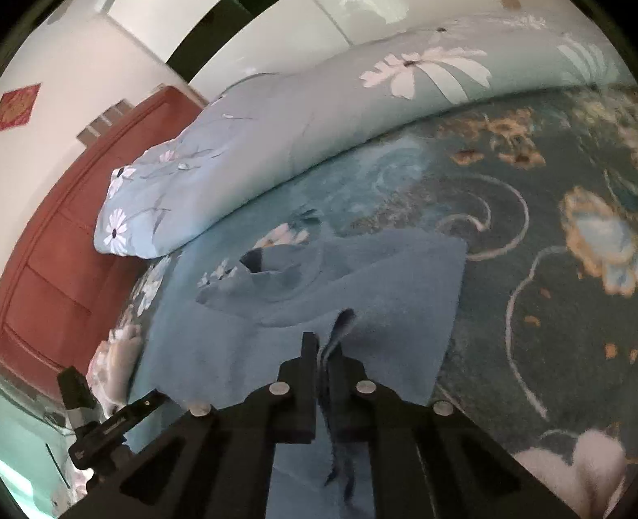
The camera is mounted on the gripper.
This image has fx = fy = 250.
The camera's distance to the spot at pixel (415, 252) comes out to six inches.
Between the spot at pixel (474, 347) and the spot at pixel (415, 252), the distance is three inches.
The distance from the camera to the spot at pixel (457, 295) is five inches.
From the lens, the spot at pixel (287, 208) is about thirteen inches away.
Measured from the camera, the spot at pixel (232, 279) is ten inches away.
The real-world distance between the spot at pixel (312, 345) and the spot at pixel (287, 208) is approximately ten inches.
